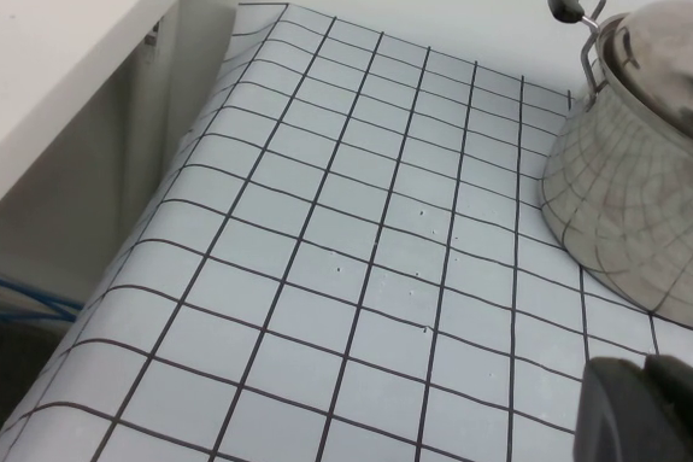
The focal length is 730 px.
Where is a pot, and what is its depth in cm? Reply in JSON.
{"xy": [642, 181], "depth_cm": 47.1}
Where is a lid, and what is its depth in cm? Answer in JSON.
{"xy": [675, 51], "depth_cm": 47.0}
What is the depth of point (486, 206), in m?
0.56
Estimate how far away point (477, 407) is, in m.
0.41
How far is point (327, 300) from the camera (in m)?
0.45
